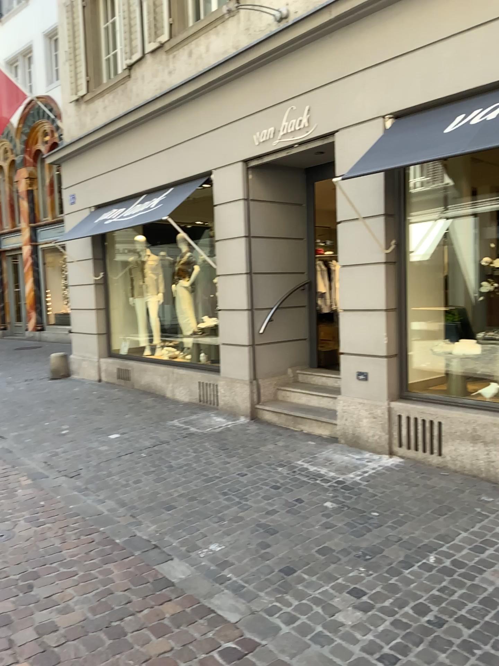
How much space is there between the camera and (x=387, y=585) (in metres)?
2.87

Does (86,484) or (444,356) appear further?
(444,356)

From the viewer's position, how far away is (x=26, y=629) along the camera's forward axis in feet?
8.40

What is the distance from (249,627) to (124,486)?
6.79 feet

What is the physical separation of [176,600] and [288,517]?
3.67ft

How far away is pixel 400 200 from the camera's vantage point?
190 inches

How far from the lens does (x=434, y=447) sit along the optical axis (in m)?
4.54

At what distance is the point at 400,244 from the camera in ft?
15.9

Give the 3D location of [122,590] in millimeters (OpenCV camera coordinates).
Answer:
(-667, 1348, 2891)

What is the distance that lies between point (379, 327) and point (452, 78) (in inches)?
79.4

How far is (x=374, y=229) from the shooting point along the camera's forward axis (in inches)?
188

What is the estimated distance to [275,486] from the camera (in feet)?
14.0

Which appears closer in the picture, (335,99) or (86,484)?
(86,484)

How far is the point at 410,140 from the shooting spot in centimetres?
417

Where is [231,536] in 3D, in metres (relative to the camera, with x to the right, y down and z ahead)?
(-0.12, 1.30, 3.52)

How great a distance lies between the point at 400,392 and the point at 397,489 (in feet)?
3.35

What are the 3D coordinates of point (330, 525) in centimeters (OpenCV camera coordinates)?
(51, 125, 358)

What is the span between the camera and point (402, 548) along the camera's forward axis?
3229mm

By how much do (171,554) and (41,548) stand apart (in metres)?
0.79

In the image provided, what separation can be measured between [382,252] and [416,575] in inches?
106
